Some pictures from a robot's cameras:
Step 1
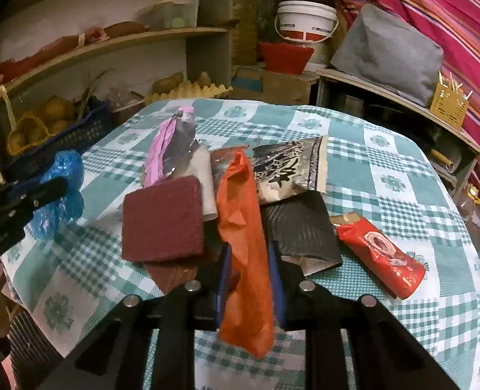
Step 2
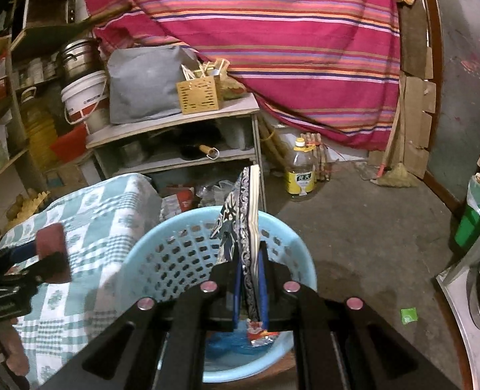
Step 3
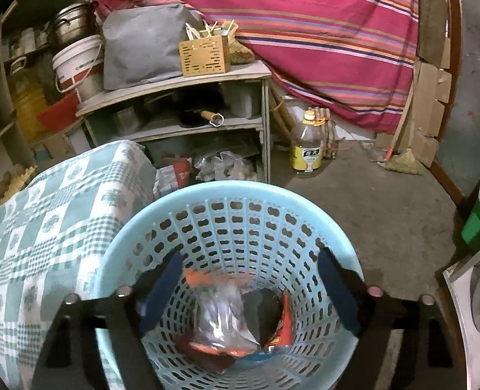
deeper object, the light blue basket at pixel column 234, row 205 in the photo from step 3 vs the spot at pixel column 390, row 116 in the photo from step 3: The spot at pixel column 390, row 116 in the photo from step 3
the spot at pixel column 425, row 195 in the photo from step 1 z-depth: 9.0 inches
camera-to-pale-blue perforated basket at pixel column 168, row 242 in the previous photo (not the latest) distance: 12.2 inches
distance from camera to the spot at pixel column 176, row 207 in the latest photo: 9.3 inches
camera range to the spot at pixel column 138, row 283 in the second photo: 9.8 inches
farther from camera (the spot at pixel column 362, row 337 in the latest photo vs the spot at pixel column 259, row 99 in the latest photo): The spot at pixel column 259, row 99 in the latest photo
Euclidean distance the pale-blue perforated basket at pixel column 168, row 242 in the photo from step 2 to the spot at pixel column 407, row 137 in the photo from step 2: 59.7 inches
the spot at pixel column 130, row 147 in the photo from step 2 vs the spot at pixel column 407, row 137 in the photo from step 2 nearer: The spot at pixel column 130, row 147 in the photo from step 2
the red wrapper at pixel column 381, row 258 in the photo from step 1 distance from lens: 4.9 inches
